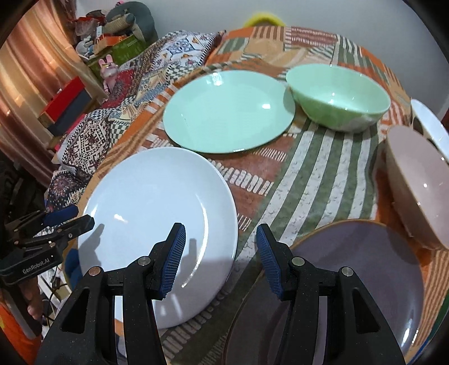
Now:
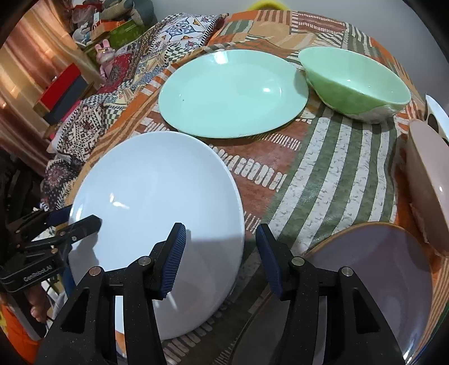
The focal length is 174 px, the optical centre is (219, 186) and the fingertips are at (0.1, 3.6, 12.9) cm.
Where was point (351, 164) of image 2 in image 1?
[331, 170]
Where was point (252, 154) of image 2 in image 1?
[245, 166]
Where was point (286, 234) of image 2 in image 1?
[273, 230]
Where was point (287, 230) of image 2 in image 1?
[274, 227]
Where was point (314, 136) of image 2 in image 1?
[299, 148]
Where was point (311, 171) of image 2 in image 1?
[295, 178]
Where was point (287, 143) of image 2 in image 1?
[274, 156]
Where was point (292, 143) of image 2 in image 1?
[279, 155]
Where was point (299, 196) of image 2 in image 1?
[284, 198]
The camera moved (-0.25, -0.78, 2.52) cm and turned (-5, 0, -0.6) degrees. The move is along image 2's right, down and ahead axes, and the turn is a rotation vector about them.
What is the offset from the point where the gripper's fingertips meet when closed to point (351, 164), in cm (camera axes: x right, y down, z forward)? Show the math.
In image 1: (331, 170)
Lens distortion: too large to triangulate
Depth: about 11.0 cm
Right of the camera: about 10.7 cm
Down from the camera: about -1.8 cm
Offset = (right, down, depth) - fingertips = (10.7, -1.8, 11.0) - (0.1, 3.6, 12.9) = (10.6, -5.4, -1.9) cm
If I closed now, would that point be between the fingertips? no
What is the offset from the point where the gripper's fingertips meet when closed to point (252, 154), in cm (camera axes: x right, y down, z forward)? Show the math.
In image 1: (245, 166)
Lens distortion: small
Without the rotation = (245, 166) rotated by (5, 0, 0.6) degrees = (246, 151)
Disparity in x = 246 - 252 = -6 px, too small to triangulate
Depth: about 14.5 cm
Right of the camera = (x - centre x) * depth / focal length = (252 - 219) * 14.5 / 174 = 2.8 cm
Down from the camera = (y - centre y) * depth / focal length = (154 - 186) * 14.5 / 174 = -2.7 cm
Offset = (right, down, depth) - fingertips = (2.8, -2.7, 14.5) - (0.1, 3.6, 12.9) = (2.7, -6.3, 1.6) cm
If I closed now, would that point be between the fingertips? no
